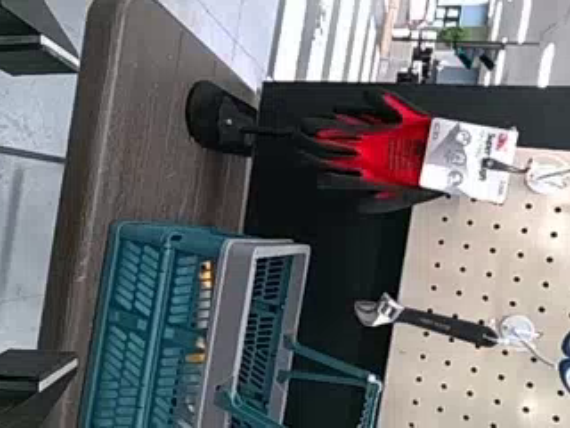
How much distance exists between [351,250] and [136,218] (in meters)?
0.318

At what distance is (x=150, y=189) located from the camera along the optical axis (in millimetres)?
422

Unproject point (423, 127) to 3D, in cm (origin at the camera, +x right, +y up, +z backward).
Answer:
(15.2, 9.6, -43.5)

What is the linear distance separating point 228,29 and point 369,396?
6.271ft

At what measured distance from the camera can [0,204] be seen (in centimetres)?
93.6

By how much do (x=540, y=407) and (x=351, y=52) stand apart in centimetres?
445.5

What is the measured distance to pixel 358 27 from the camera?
179.72 inches

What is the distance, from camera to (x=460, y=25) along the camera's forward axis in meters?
6.150

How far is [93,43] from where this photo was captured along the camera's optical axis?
1.137 ft

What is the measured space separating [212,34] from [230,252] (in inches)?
67.84

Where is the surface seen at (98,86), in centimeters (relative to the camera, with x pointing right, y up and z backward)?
(-17.1, 11.7, -34.2)

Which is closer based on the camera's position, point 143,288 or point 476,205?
point 143,288

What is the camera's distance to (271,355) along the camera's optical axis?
505mm

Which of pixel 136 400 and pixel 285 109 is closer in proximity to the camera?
pixel 136 400

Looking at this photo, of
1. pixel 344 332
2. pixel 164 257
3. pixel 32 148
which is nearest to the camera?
pixel 164 257

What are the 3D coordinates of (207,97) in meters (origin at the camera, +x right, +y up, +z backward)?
(-0.101, 0.151, -0.492)

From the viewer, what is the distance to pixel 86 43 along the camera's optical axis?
13.71 inches

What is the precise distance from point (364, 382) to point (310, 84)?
450mm

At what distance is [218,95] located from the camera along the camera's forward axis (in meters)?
0.516

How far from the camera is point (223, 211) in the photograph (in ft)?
1.964

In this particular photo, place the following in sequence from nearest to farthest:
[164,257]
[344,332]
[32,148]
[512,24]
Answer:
[164,257] → [344,332] → [32,148] → [512,24]

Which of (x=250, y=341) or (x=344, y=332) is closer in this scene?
(x=250, y=341)

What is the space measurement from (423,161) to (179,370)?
0.347m
